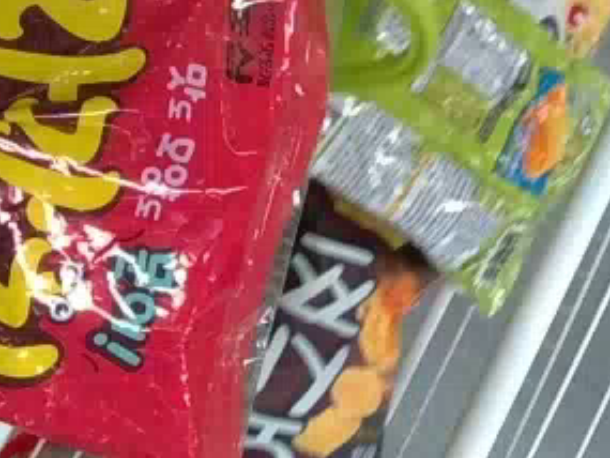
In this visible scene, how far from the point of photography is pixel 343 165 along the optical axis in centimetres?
44.2

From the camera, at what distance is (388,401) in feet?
1.736

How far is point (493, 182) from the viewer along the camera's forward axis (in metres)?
0.488

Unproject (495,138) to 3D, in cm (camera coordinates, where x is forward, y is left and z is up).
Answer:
(47.6, -10.6, 5.2)

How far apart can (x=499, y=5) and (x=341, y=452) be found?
0.902ft

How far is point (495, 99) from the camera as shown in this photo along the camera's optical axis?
1.530 feet

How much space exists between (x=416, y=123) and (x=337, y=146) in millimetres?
45

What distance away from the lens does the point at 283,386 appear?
1.595 feet

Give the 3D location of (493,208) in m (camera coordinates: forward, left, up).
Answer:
(0.497, -0.108, 0.013)

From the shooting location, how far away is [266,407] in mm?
485

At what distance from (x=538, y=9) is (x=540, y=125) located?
0.092 metres

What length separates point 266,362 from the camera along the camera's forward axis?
0.483 metres

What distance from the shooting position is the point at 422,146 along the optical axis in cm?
45.5

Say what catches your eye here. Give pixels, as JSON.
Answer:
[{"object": "Jagalchi snack", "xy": [183, 97]}]
